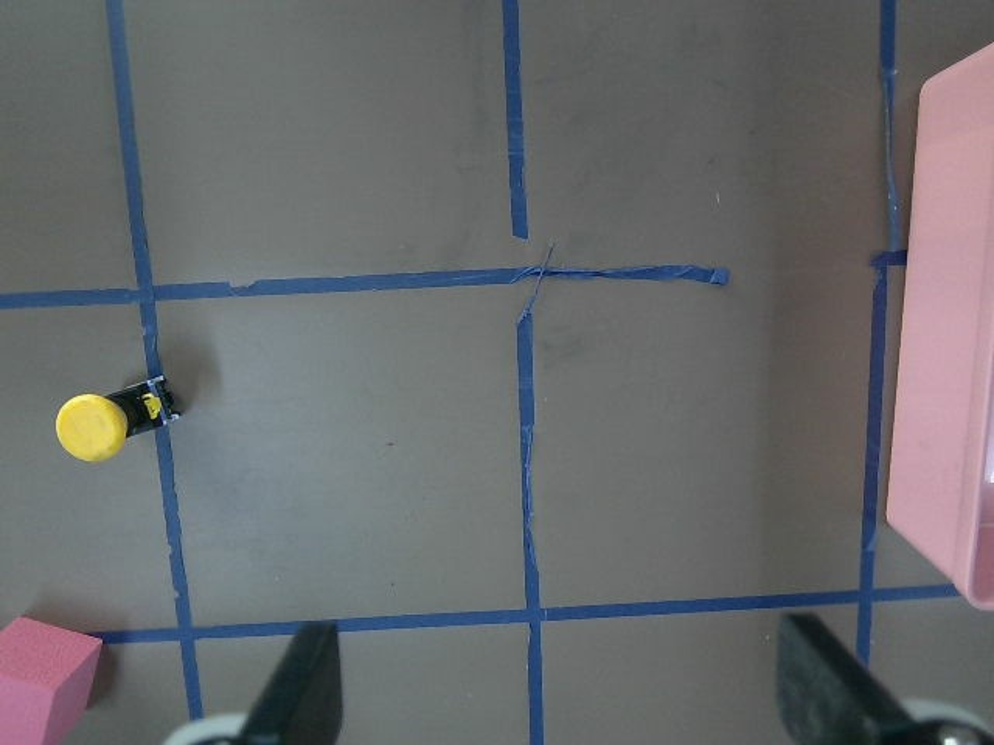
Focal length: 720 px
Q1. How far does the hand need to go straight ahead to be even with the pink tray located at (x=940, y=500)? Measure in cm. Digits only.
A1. 27.0

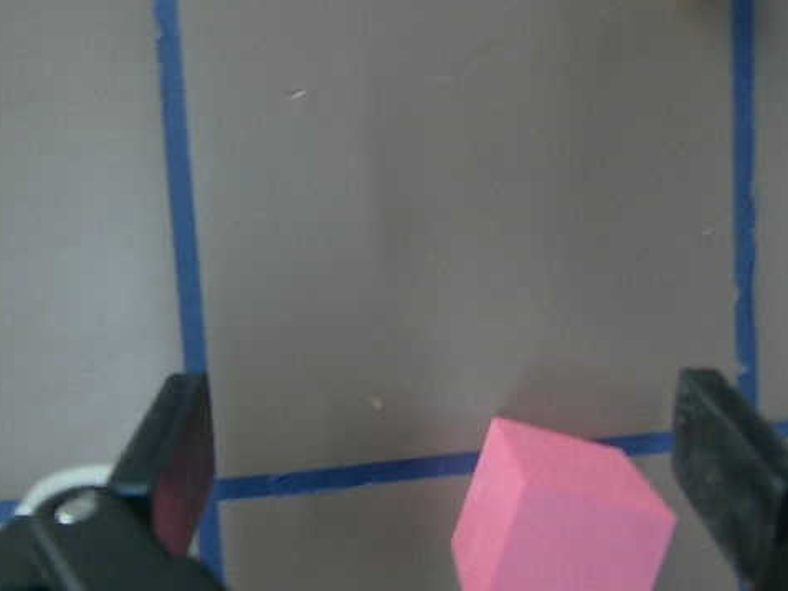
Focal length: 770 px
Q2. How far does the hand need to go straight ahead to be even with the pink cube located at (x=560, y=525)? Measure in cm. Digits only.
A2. 10.1

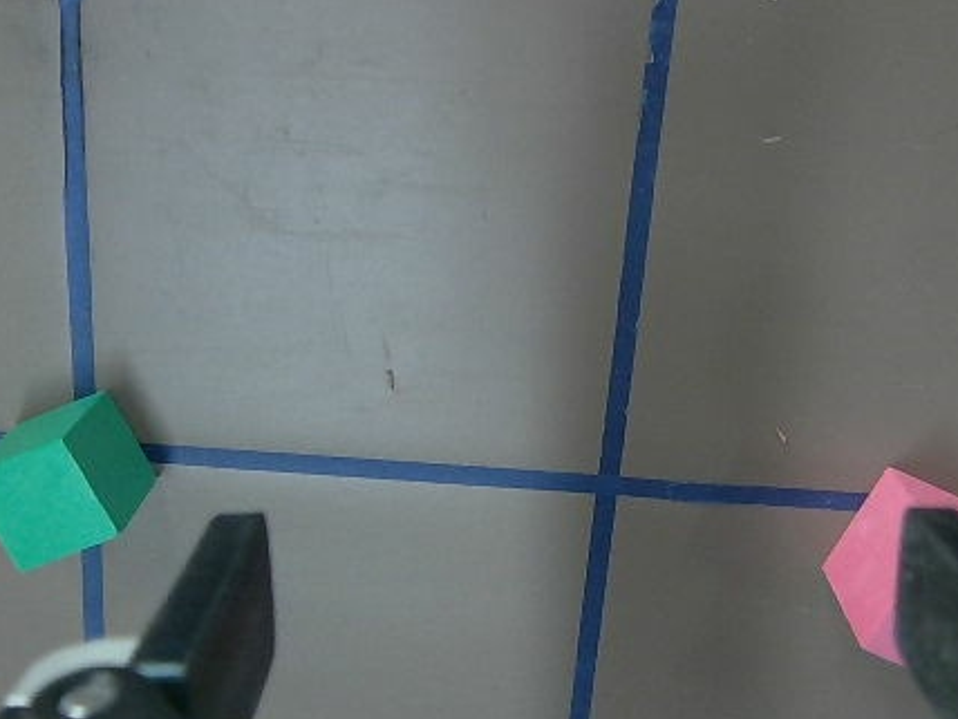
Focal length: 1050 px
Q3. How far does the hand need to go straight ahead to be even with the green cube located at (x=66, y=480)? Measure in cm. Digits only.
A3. 24.8

